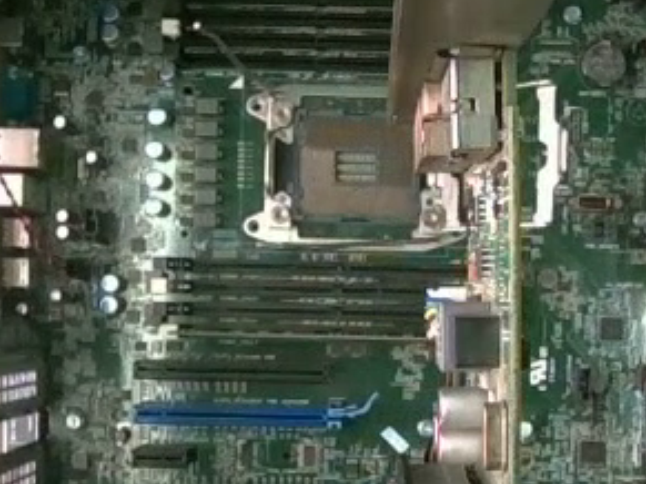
Please estimate how far the spot at pixel <611, 331> lies from the spot at pixel <89, 429>. In centimeters, please. Number only. 25.0
Please estimate how far the spot at pixel <118, 29> lies from the spot at pixel <194, 25>. In centimeters, please. Number only. 3.6
Please estimate how far the spot at pixel <149, 425> lies from the spot at pixel <220, 234>. In centimeters, please. Number only. 9.5
